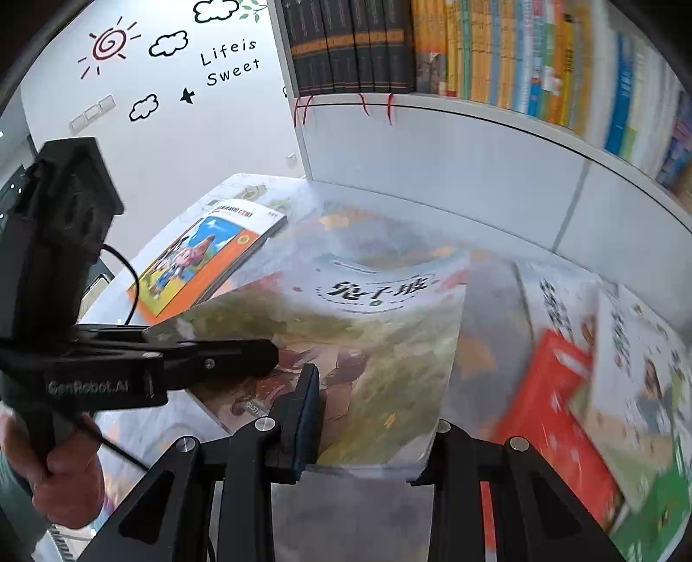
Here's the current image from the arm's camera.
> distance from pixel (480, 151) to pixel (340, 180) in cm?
26.9 centimetres
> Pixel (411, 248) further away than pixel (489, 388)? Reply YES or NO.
YES
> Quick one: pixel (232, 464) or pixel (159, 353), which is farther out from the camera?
pixel (159, 353)
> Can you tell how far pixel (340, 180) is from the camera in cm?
46.9 centimetres
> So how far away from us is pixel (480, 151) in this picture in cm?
28.5 centimetres
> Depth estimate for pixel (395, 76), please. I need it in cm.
27.4 centimetres
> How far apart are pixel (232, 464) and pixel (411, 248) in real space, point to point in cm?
33.7 centimetres
